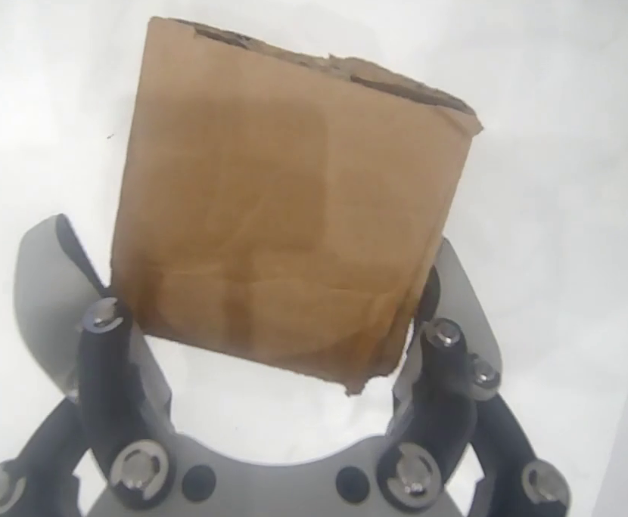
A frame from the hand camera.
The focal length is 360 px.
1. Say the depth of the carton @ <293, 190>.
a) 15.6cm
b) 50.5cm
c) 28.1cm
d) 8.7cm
d
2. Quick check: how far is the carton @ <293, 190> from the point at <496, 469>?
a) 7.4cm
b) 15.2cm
a
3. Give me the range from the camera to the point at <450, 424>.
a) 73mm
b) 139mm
a
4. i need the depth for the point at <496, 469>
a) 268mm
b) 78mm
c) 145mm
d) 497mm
b
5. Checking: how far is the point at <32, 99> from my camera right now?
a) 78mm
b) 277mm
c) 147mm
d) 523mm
c
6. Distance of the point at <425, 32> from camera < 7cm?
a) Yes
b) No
b
